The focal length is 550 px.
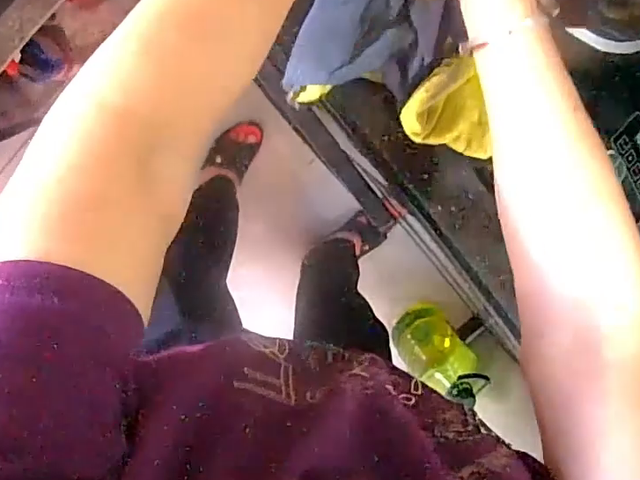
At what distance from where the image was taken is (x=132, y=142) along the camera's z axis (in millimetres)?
206

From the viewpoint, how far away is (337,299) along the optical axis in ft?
3.594

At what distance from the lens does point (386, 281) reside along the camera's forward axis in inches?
59.38

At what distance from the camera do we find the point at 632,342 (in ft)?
0.843
